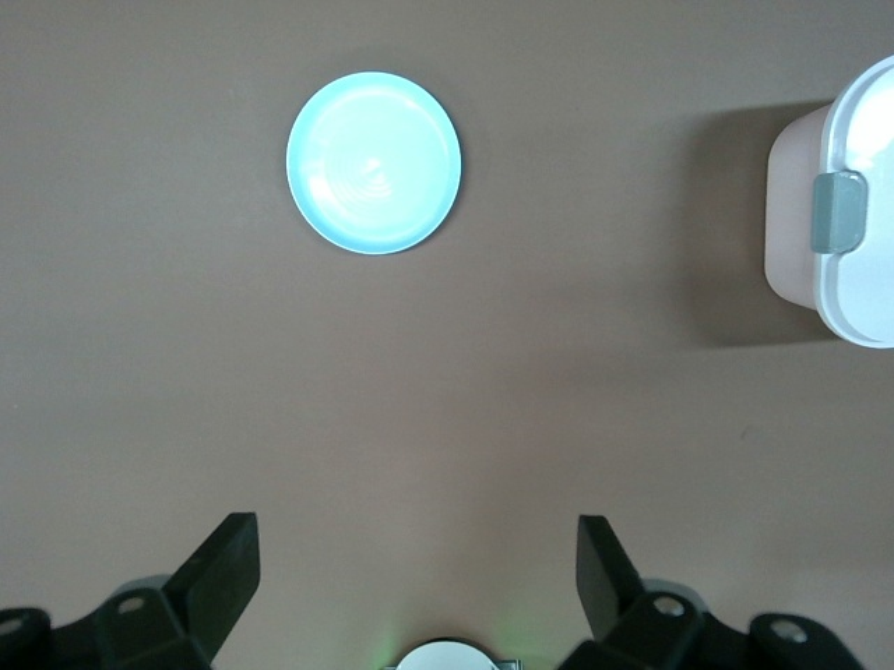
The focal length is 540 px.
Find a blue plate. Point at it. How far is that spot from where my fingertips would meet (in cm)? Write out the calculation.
Where the fingertips would meet: pixel (417, 545), depth ≈ 16.4 cm
Blue plate: pixel (373, 168), depth ≈ 58.1 cm
Ahead = object depth - fingertip depth = 58.1 - 16.4 = 41.7 cm
Right of the fingertips ≈ -7.3 cm
Down from the fingertips ≈ -24.8 cm
Straight-line distance = sqrt(ahead^2 + right^2 + down^2) = sqrt(41.7^2 + (-7.3)^2 + (-24.8)^2) = 49.1 cm
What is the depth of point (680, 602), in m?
0.105
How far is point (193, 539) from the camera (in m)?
0.690
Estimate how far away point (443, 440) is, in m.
0.653
